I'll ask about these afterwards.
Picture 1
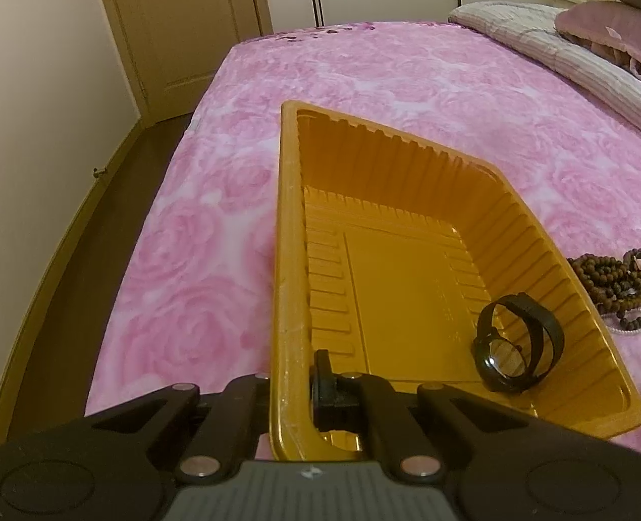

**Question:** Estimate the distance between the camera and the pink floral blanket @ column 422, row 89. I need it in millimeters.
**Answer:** 626 millimeters

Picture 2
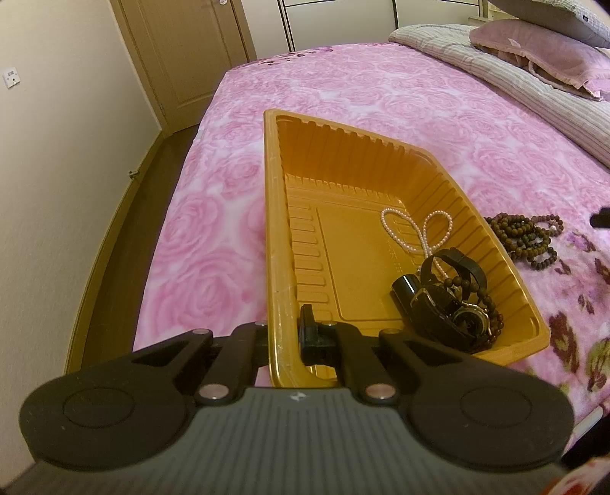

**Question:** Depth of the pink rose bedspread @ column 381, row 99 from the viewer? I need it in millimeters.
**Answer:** 576 millimeters

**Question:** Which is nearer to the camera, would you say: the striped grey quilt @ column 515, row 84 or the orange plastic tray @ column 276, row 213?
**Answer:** The orange plastic tray

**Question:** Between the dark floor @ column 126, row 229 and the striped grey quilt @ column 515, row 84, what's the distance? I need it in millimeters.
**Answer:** 1780 millimeters

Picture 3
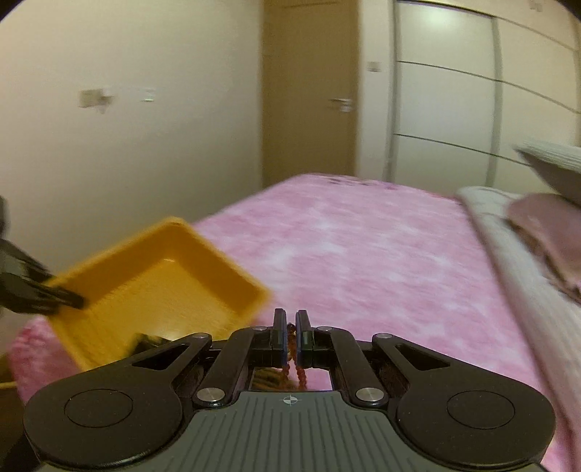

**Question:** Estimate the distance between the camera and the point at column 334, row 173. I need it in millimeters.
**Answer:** 2198 millimeters

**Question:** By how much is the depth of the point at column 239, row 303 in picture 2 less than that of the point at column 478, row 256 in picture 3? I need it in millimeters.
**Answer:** 362 millimeters

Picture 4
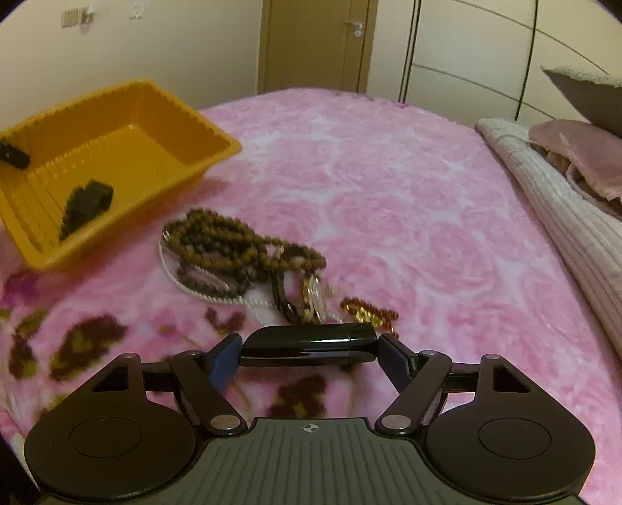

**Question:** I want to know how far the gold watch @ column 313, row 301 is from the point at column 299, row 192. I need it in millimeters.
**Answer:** 200 millimeters

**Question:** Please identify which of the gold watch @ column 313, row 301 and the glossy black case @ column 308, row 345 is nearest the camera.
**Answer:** The glossy black case

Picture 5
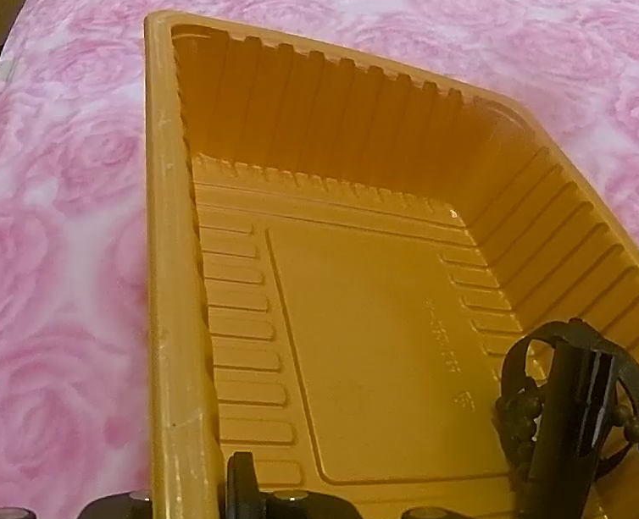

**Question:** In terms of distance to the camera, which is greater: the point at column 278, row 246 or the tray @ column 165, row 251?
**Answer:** The point at column 278, row 246

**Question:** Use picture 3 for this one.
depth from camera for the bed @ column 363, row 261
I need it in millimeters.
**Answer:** 595 millimeters

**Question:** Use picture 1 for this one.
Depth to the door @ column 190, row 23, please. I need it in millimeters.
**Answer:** 1696 millimeters

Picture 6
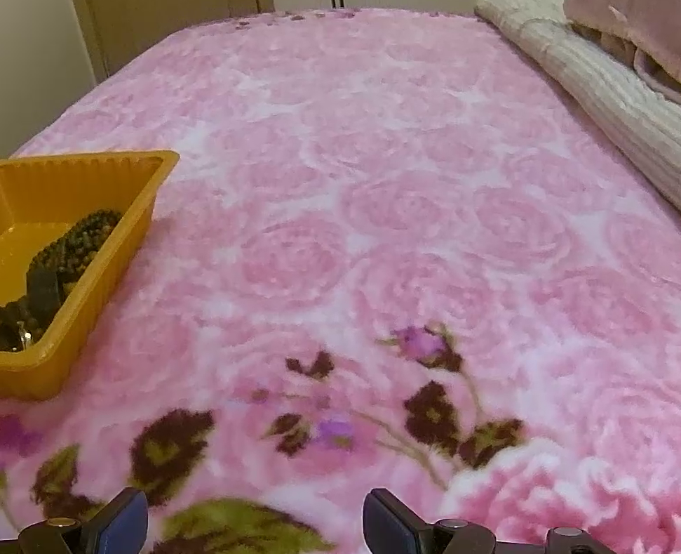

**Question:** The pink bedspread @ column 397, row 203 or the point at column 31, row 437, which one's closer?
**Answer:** The point at column 31, row 437

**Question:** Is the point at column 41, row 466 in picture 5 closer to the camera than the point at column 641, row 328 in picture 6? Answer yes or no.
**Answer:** Yes

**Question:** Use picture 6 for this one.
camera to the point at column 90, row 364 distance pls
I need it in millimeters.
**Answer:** 298 millimeters

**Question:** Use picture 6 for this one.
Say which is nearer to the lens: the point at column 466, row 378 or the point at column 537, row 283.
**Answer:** The point at column 466, row 378

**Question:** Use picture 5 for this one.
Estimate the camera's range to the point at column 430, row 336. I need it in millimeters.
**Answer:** 255 millimeters

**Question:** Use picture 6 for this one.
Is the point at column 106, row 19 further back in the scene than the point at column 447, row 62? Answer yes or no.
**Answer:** Yes

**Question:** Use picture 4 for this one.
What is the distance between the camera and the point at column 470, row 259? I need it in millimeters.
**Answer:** 282 millimeters

